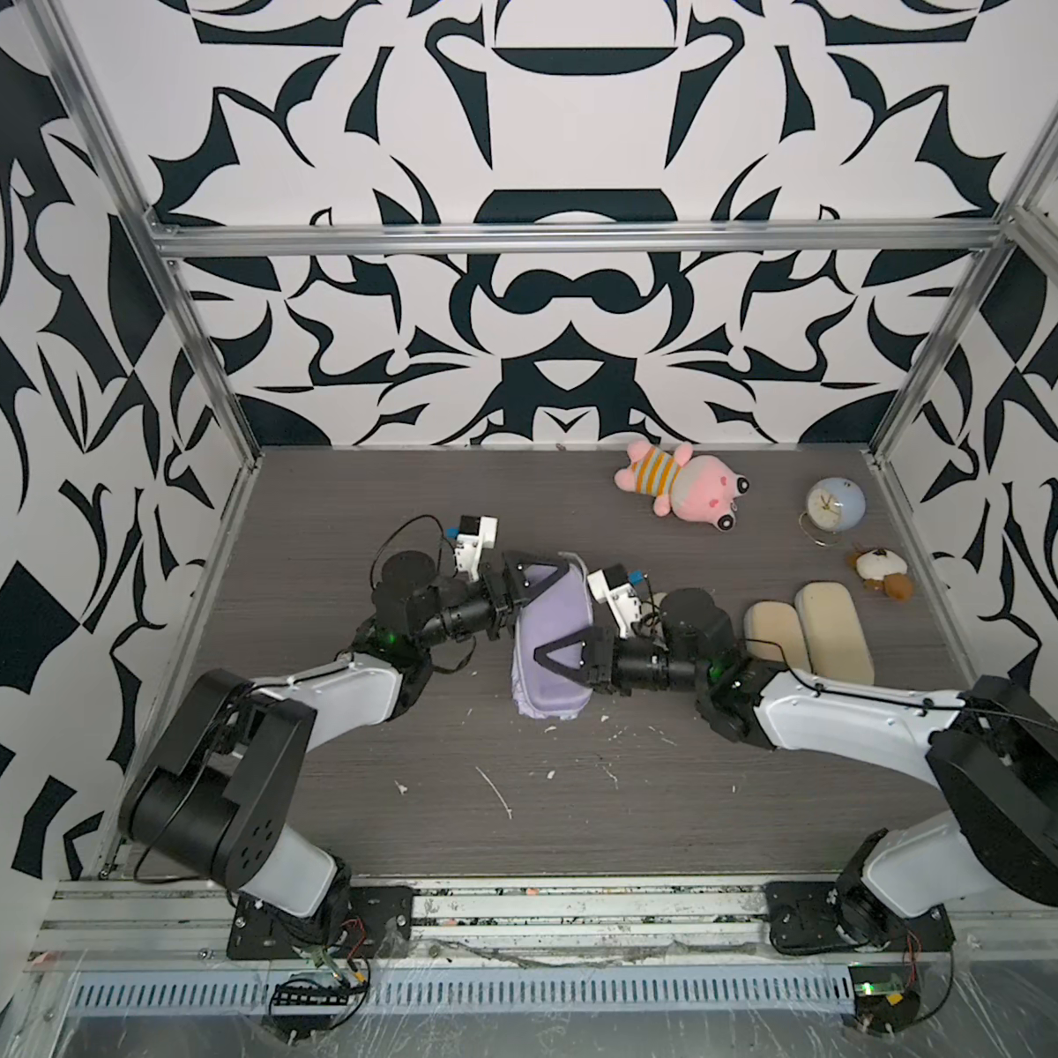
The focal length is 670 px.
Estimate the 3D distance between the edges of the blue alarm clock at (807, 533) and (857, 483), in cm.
10.9
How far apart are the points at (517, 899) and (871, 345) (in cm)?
99.4
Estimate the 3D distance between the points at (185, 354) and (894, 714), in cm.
109.0
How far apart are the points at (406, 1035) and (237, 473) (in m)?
0.950
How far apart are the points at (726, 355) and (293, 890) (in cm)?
97.1
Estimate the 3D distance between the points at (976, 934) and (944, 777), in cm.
45.3
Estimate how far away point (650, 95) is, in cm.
82.0
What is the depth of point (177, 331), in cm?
103.6
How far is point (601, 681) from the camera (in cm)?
70.9
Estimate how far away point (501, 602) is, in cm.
73.3
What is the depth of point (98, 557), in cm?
86.6
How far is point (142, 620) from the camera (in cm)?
95.5
